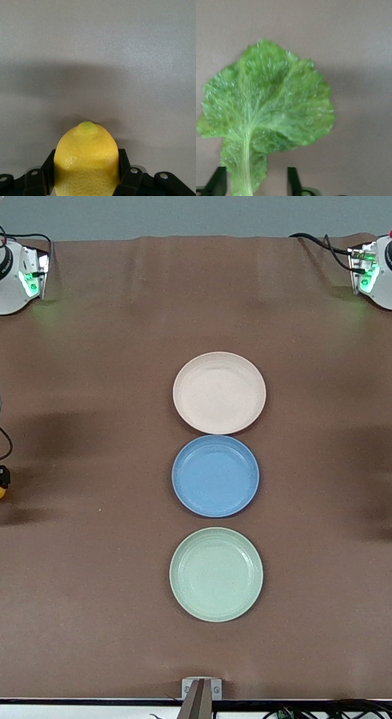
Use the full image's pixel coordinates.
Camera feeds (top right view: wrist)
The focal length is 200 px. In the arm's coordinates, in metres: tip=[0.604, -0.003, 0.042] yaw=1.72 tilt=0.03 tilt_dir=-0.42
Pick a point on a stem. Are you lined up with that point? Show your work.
Stem: at (246, 189)
Where the gripper would land: (259, 165)
Error right in the picture ≈ -0.013 m
Error up in the picture ≈ -0.018 m
Picture right, in the arm's axes = (cos(yaw), sin(yaw)) = (cos(1.72), sin(1.72)) = (-0.149, 0.989)
Picture up, in the arm's axes = (-sin(yaw), cos(yaw)) = (-0.989, -0.149)
Move = error right * picture right + error up * picture up = -0.013 * (-0.149, 0.989) + (-0.018) * (-0.989, -0.149) = (0.020, -0.010) m
Target = tip + move = (0.604, -0.003) + (0.020, -0.010) = (0.624, -0.013) m
Distance to move = sqrt(0.020^2 + (-0.010)^2) = 0.022 m
Lined up (within 0.02 m)? 0.022 >= 0.02, so no
